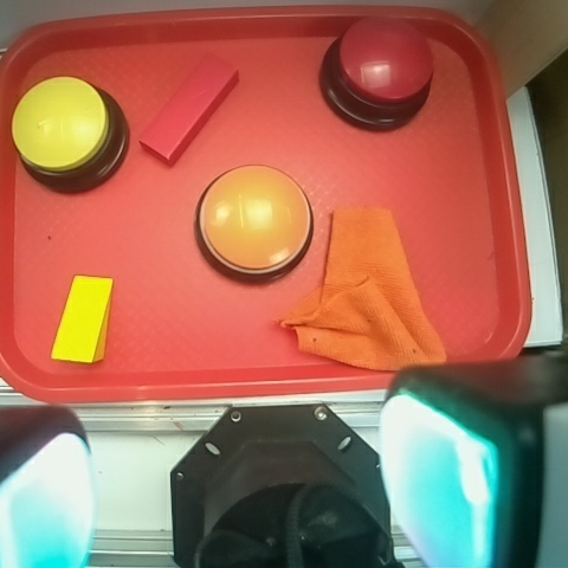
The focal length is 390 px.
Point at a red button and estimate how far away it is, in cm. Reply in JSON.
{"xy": [382, 62], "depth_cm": 27.8}
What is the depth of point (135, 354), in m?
0.290
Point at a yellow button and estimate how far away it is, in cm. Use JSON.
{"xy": [63, 123], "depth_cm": 27.1}
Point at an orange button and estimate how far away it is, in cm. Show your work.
Pixel: (253, 217)
Edge pixels: (197, 221), (312, 221)
Apparent size = 312 - 197 = 115 px
Actual size: about 8.4 cm
Distance from the camera = focal length * actual size / apparent size = 390 * 8.4 / 115 = 28.5 cm
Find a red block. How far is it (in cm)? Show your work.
Pixel: (188, 110)
Edge pixels: (154, 154), (226, 62)
Apparent size = sqrt((226 - 154)^2 + (154 - 62)^2) = 117 px
Actual size: about 9.1 cm
Distance from the camera = focal length * actual size / apparent size = 390 * 9.1 / 117 = 30.3 cm
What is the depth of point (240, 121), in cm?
30.6
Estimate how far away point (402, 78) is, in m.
0.278
